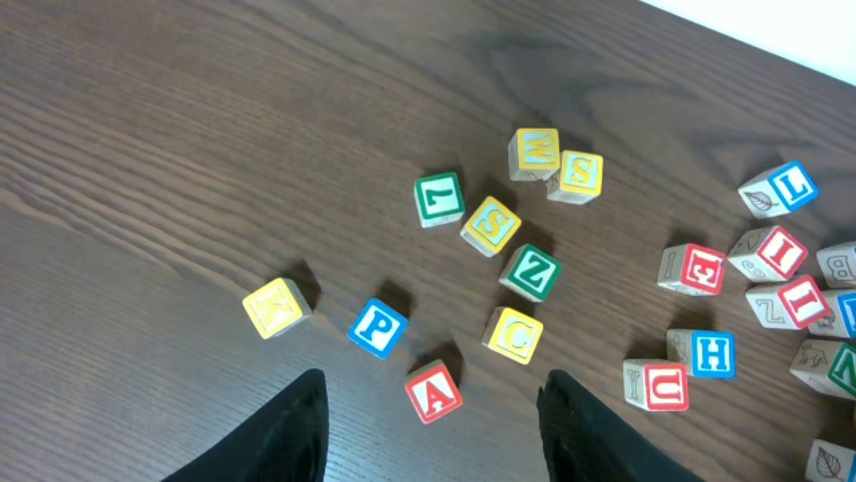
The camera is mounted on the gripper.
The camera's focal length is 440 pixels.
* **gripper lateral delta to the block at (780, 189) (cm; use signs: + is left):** -25.8
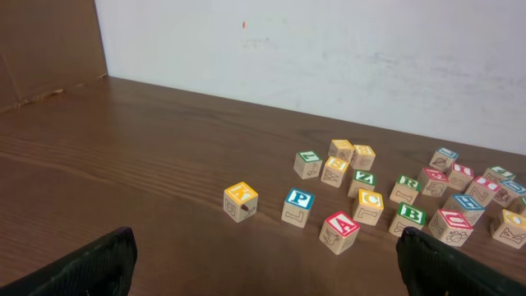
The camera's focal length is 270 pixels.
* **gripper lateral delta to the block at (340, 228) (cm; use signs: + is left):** -8.2
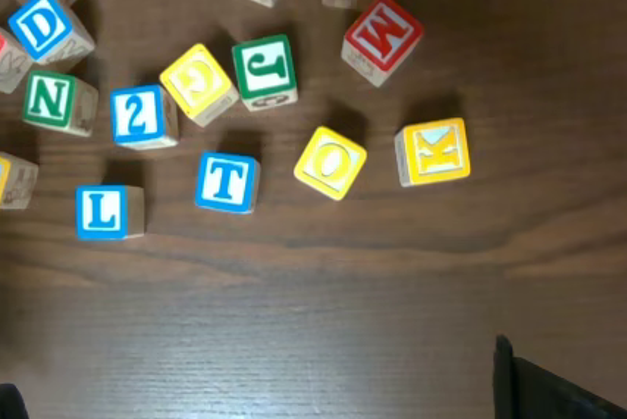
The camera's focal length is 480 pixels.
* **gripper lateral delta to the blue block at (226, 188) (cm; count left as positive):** 1.2
